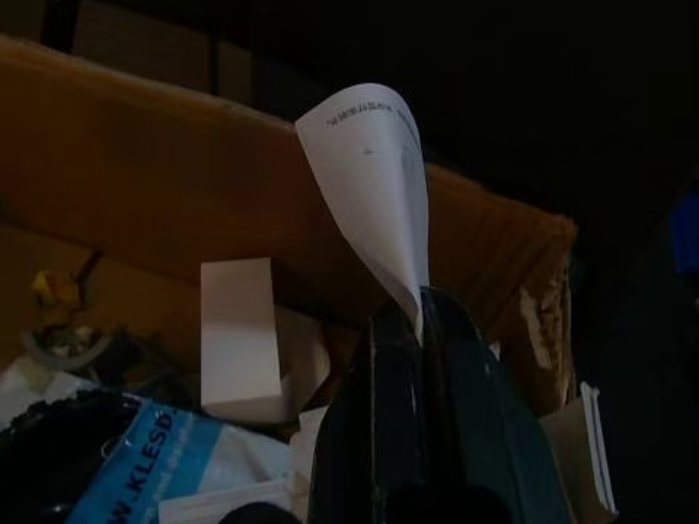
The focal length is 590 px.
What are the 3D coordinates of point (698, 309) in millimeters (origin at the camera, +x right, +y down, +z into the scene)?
(577, 79, 967)

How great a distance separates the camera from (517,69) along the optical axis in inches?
11.51

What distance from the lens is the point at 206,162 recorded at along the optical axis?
31.5 cm

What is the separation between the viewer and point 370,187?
0.097 m

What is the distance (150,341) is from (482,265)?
22.6 cm

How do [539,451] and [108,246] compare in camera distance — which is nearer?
[539,451]

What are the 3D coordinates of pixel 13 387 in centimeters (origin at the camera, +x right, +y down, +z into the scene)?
(-20.5, 7.7, 37.2)

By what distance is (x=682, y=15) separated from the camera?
0.856 ft

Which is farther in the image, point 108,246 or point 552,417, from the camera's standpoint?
point 108,246

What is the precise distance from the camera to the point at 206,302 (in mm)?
344

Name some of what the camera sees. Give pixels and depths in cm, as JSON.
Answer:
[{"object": "curled white paper slip", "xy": [377, 176], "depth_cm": 9.7}]

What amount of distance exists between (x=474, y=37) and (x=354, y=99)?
0.219 m

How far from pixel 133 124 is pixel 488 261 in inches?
7.75

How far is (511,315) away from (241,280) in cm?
16.1

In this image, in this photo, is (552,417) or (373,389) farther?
(552,417)

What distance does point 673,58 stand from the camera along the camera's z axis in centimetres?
26.9

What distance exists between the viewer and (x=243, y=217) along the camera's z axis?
1.136 ft

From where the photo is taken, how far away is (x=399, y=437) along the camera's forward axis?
0.070 m
